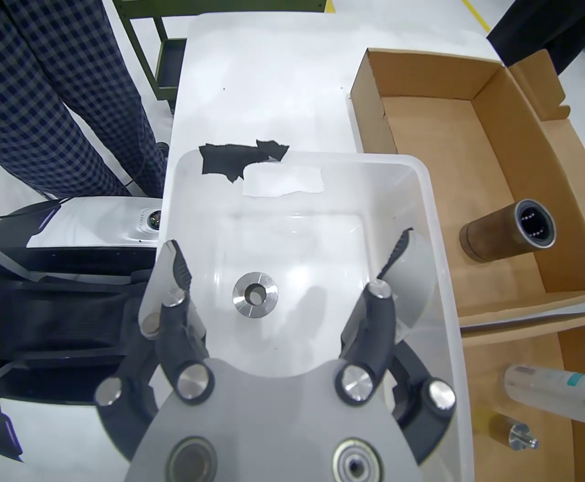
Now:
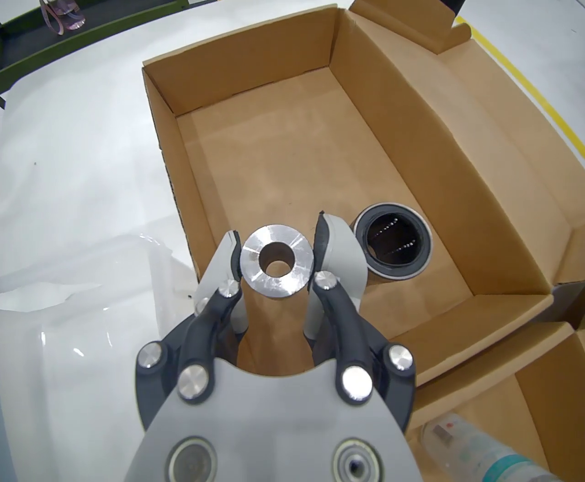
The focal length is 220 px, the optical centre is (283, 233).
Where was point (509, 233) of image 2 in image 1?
out of view
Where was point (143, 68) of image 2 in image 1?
[367, 53]
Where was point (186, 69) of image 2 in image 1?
[390, 66]
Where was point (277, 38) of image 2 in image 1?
[455, 69]
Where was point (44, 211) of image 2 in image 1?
[234, 129]
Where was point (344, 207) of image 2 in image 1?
[473, 204]
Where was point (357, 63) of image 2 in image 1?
[502, 107]
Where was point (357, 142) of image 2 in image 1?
[485, 162]
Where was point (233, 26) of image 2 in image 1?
[399, 43]
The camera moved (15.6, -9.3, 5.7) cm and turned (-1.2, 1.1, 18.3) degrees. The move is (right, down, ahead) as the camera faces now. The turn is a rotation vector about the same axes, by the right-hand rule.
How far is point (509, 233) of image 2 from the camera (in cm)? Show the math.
In image 1: out of view, so can't triangulate
Depth ~ 14.0 cm
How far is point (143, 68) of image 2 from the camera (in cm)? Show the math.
In image 1: (367, 53)
Lens distortion: too large to triangulate
Depth ~ 19.5 cm
